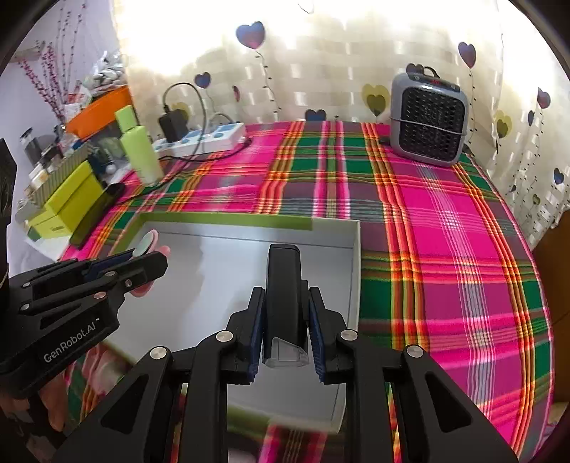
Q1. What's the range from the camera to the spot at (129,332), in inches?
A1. 6.2 in

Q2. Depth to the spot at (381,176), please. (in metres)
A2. 0.251 m

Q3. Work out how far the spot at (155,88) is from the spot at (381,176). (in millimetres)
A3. 584 mm

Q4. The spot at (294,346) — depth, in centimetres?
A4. 8.7 cm

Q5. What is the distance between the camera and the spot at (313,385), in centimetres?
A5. 12.1 cm

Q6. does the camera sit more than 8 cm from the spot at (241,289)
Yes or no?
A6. Yes

